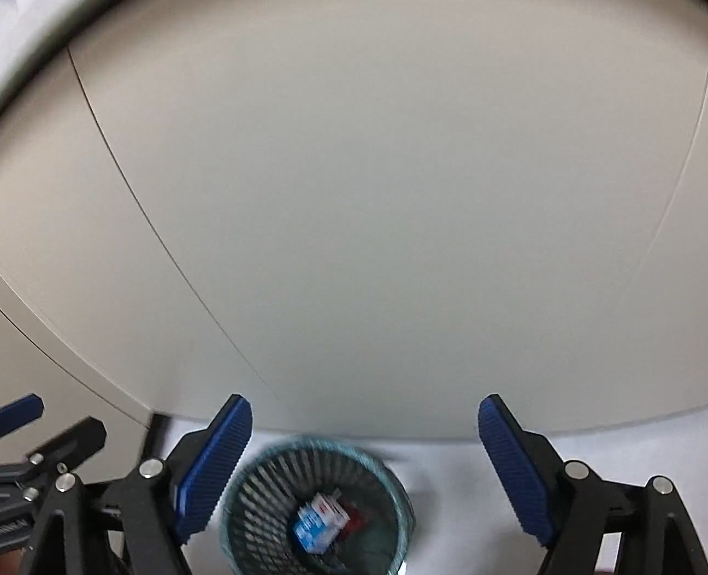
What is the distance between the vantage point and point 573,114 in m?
0.131

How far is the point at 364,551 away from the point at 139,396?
22.40 inches

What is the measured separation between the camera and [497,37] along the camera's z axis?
0.112 metres

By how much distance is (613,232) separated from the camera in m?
0.178

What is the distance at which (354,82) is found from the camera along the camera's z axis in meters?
0.143

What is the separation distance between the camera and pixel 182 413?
0.640 metres

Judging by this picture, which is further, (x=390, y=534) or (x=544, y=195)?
(x=390, y=534)

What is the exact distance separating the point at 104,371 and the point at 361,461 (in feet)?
1.777

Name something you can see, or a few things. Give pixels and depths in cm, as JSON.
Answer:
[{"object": "basket", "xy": [251, 515], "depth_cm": 43.6}]

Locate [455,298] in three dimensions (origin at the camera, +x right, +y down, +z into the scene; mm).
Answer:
(80, 8, 256)

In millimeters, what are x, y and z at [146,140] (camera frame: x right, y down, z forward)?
(-134, -98, 172)

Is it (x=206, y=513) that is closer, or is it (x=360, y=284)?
(x=206, y=513)

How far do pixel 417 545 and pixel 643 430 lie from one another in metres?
0.595

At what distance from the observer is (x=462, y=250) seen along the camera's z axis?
21.8 cm

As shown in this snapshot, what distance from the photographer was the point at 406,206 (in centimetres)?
19.8

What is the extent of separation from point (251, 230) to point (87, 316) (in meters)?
0.341

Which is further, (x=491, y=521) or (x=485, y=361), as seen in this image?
(x=491, y=521)

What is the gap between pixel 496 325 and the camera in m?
0.275
